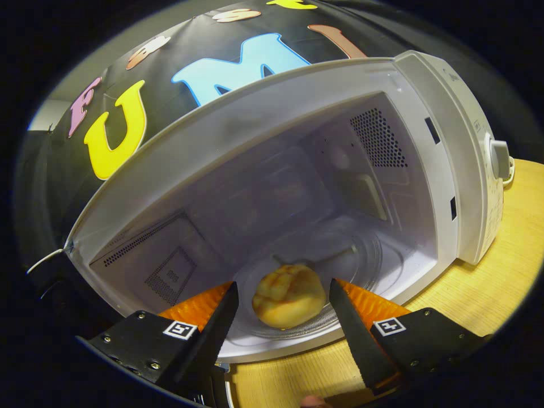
| farther one between pixel <366, 198> and pixel <282, 196> | pixel <282, 196> |
| nearer the camera, pixel <261, 181> or pixel <411, 130> | pixel <411, 130> |
| far object pixel <404, 219> vs pixel <403, 136> | pixel <404, 219> |
| pixel <373, 218> distance from lens | 22.6 centimetres |
